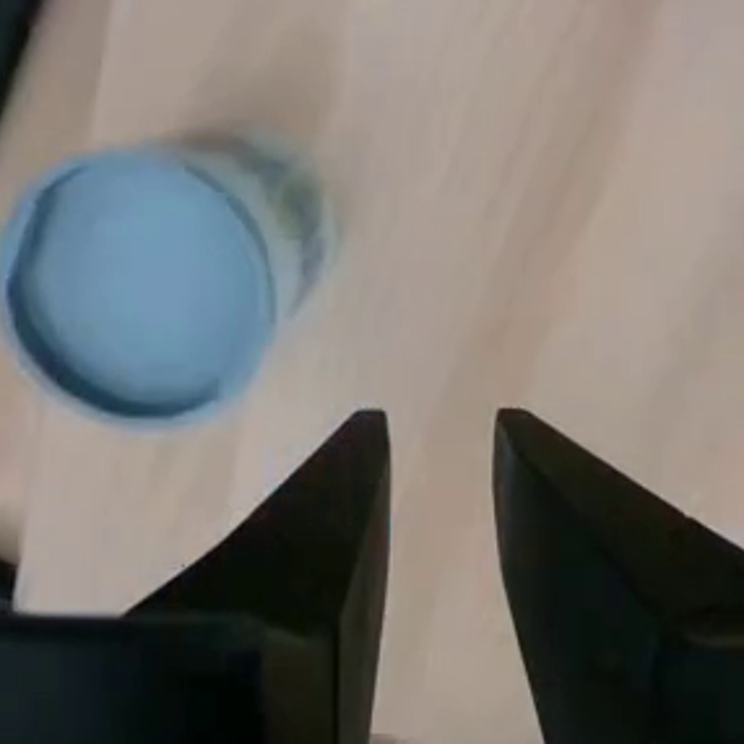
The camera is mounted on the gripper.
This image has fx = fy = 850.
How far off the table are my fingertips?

14.8 centimetres

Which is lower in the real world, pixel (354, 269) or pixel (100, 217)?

pixel (354, 269)

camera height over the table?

24.9 centimetres

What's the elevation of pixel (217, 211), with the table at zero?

7.9 centimetres

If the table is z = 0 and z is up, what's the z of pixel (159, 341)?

7.6 centimetres

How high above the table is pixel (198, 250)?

7.8 centimetres

